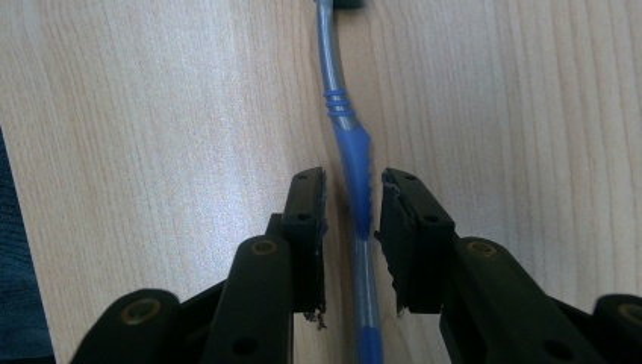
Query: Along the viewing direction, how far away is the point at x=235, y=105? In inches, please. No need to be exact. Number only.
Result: 5
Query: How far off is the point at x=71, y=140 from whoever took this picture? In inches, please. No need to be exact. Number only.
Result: 5
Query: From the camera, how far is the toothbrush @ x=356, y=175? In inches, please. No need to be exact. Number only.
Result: 4
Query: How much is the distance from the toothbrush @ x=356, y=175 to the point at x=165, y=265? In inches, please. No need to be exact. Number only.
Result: 3
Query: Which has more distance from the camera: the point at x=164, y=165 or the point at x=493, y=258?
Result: point at x=164, y=165
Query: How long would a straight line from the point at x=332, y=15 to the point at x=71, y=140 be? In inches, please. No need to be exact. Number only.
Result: 4
